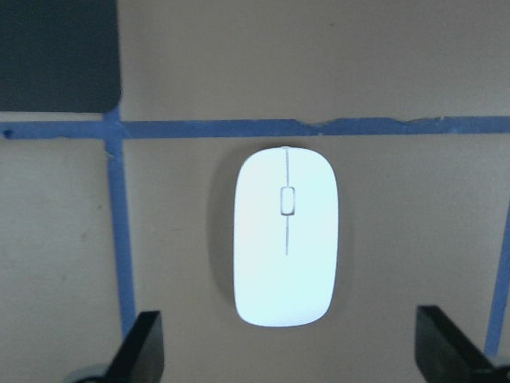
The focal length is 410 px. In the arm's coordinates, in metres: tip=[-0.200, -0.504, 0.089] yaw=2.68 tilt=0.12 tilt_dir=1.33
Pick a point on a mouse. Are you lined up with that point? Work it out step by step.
Mouse: at (286, 249)
Spot straight below the gripper: (274, 249)
Error right in the image ~ 0.007 m
Error up in the image ~ -0.001 m
Image right, in the arm's axes = (cos(yaw), sin(yaw)) = (cos(2.68), sin(2.68)) = (-0.895, 0.445)
Image up, in the arm's axes = (-sin(yaw), cos(yaw)) = (-0.445, -0.895)
Move = error right * image right + error up * image up = 0.007 * (-0.895, 0.445) + (-0.001) * (-0.445, -0.895) = (-0.006, 0.004) m
Target = tip + move = (-0.200, -0.504) + (-0.006, 0.004) = (-0.206, -0.500) m
Distance to move = sqrt((-0.006)**2 + 0.004**2) = 0.007 m
Lined up (within 0.02 m)? 0.007 < 0.02, so yes
